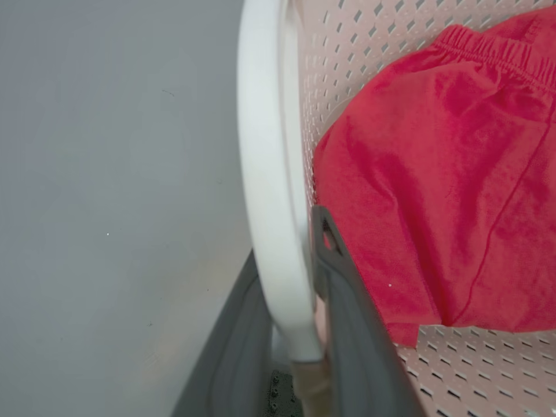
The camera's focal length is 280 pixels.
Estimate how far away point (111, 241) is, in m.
0.312
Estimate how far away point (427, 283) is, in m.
0.157
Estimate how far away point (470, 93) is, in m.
0.159
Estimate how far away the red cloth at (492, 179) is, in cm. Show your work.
Actual span ≈ 17.1 cm
Edges: (478, 33), (507, 330)
Apparent span = sqrt((507 - 478)^2 + (330 - 33)^2) = 298 px
Depth = focal length * actual span / apparent span = 280 * 17.1 / 298 = 16.1 cm
